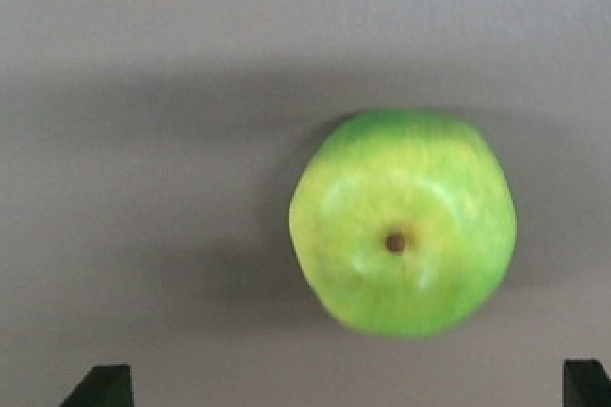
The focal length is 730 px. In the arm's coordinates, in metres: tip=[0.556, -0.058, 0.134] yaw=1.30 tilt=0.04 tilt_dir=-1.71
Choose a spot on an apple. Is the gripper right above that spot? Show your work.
Apple: at (402, 221)
Where the gripper would land: (369, 271)
Gap right in the image ≈ 0.010 m
Gap up in the image ≈ 0.016 m
Image right, in the arm's axes = (cos(yaw), sin(yaw)) = (cos(1.30), sin(1.30)) = (0.267, 0.964)
Image up, in the arm's axes = (-sin(yaw), cos(yaw)) = (-0.964, 0.267)
Move = gap right × image right + gap up × image up = 0.010 × (0.267, 0.964) + 0.016 × (-0.964, 0.267) = (-0.013, 0.014) m
Goal = tip + move = (0.556, -0.058) + (-0.013, 0.014) = (0.543, -0.044) m
Length of the move = √((-0.013)² + 0.014²) = 0.019 m
Lined up (within 0.02 m)? 0.019 < 0.02, so yes
